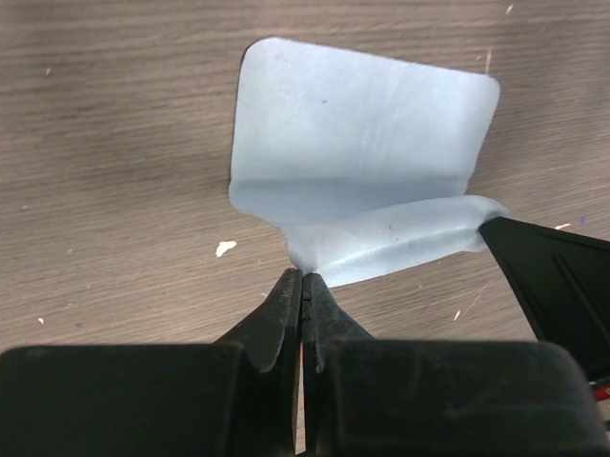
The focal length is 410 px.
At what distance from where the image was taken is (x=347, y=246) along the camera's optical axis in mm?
152

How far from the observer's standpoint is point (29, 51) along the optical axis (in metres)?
0.129

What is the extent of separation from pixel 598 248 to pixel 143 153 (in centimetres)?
19.0

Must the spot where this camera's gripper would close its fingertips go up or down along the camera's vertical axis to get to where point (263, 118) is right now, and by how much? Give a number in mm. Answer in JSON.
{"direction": "up", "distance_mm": 64}

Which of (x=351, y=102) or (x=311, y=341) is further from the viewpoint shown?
(x=351, y=102)

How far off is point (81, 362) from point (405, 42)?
180 millimetres

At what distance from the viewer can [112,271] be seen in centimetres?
17.6

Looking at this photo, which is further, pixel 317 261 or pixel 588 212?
pixel 588 212

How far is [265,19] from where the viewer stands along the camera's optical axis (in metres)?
0.151

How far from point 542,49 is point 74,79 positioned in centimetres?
21.3

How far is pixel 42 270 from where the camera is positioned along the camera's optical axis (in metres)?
0.164

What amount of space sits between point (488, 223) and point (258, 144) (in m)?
0.120

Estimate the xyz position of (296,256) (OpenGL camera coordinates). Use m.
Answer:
(-0.003, -0.010, -0.141)

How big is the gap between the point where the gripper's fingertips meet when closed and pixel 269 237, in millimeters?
54

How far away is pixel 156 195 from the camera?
0.168 m

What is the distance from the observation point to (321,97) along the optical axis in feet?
0.569

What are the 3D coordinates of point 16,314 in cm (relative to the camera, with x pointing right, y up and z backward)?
(-11.9, -3.6, -16.9)

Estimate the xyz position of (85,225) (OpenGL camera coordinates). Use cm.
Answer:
(-8.7, 0.1, -16.2)

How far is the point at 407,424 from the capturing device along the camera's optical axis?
30mm

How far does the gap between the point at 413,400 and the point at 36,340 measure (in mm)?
197

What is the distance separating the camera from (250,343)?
82 mm

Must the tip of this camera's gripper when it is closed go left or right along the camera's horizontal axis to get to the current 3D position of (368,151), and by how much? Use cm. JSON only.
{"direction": "right", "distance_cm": 3.2}

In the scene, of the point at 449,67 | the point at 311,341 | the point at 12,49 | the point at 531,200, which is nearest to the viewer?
the point at 311,341

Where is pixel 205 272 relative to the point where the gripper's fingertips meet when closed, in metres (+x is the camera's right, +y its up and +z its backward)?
(-0.045, -0.002, -0.045)

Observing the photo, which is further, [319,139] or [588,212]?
[588,212]

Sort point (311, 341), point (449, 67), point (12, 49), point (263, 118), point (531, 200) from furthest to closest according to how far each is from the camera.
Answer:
point (531, 200), point (449, 67), point (263, 118), point (12, 49), point (311, 341)

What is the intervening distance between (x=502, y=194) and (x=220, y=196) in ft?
0.562
